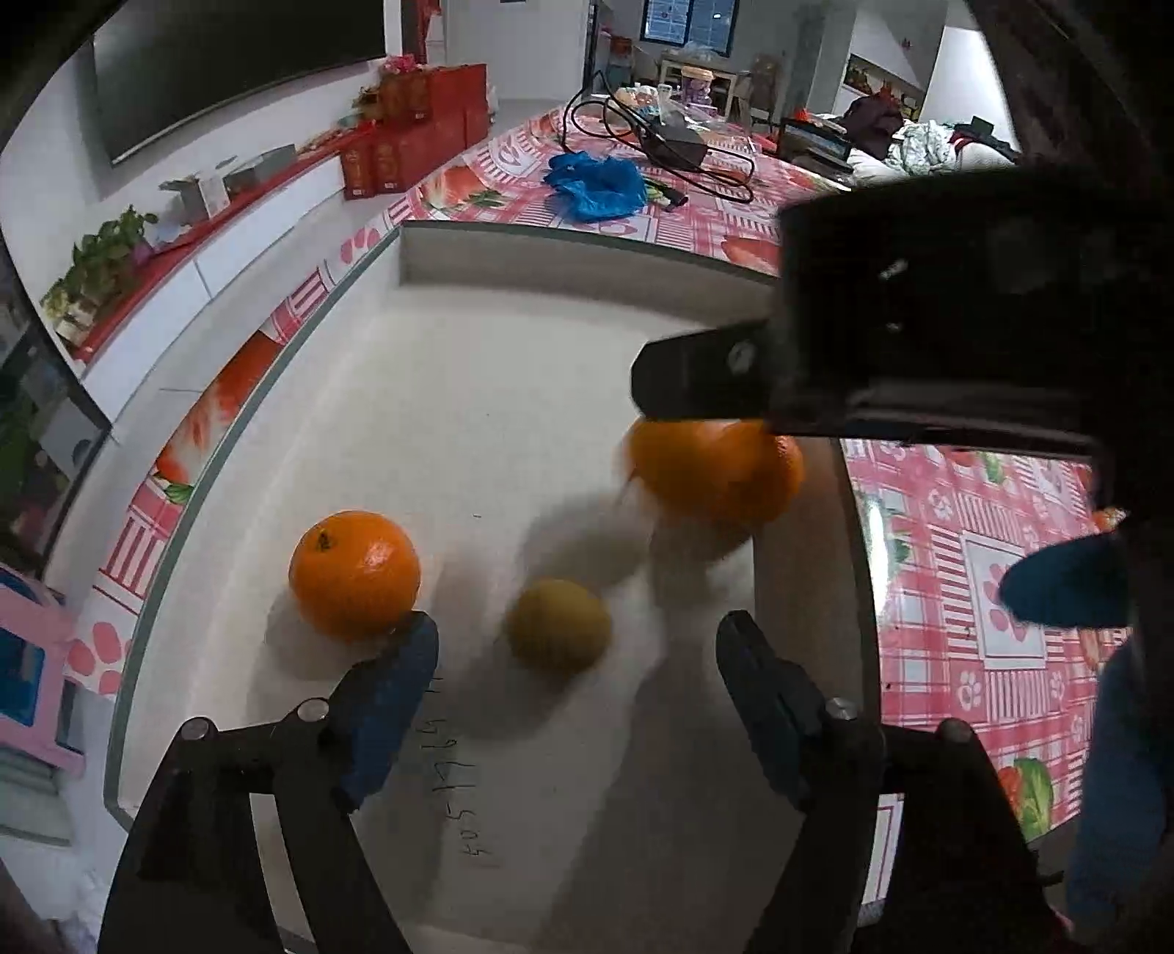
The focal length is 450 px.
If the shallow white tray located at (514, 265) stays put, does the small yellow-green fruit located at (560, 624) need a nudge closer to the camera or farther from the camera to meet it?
Farther
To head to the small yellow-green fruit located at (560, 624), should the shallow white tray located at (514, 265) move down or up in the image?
Down
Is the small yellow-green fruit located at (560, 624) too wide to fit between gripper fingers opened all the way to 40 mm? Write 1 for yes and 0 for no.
0
